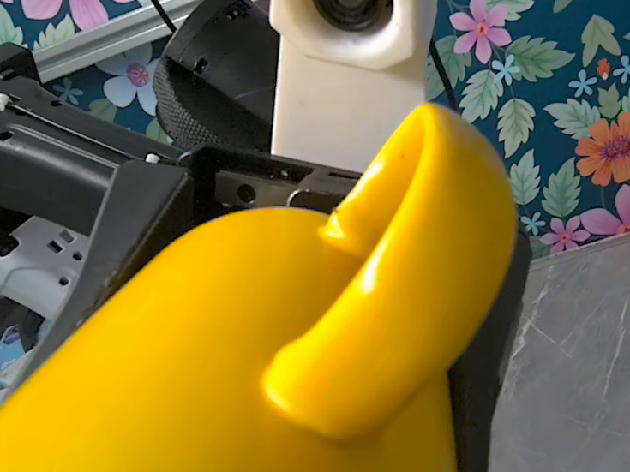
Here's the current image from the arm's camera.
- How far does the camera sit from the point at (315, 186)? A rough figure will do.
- 176 millimeters
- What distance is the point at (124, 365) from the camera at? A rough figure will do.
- 82 millimeters
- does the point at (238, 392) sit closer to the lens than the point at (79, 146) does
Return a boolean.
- true
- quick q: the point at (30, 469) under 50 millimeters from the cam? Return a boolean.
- false
